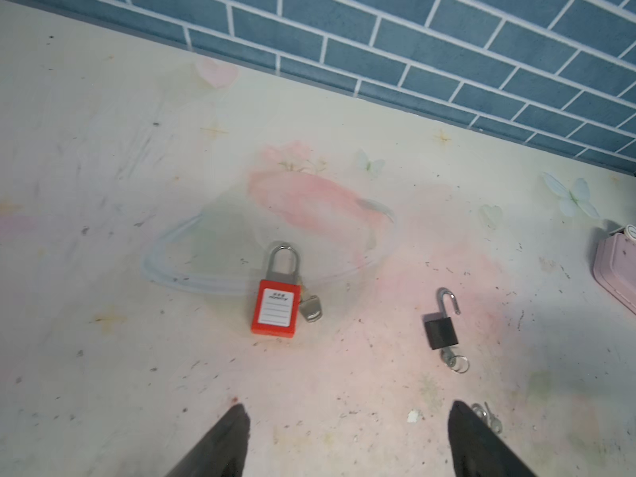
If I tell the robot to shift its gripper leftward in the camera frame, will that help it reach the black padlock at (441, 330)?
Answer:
No
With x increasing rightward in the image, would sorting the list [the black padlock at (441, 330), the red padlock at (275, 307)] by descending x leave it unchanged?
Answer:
Yes
